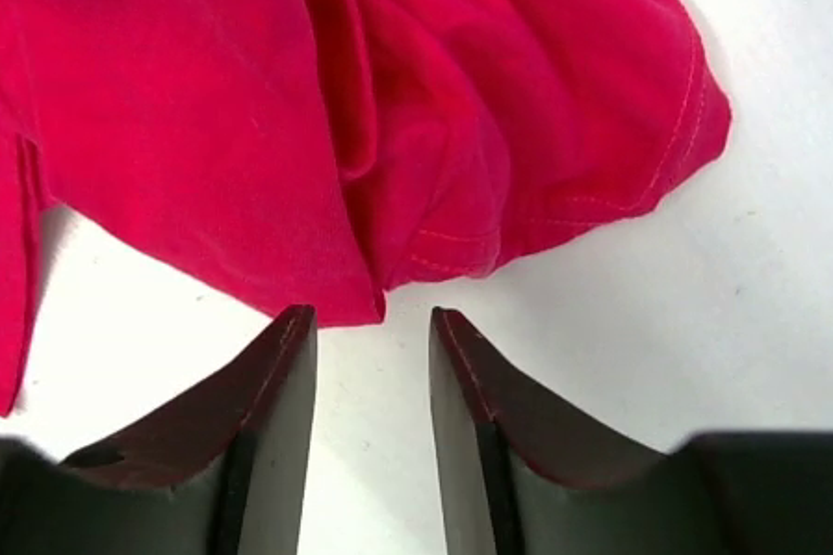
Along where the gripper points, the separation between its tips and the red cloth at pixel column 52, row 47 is 4.8 centimetres.
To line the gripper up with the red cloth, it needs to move 6.9 centimetres to the left.
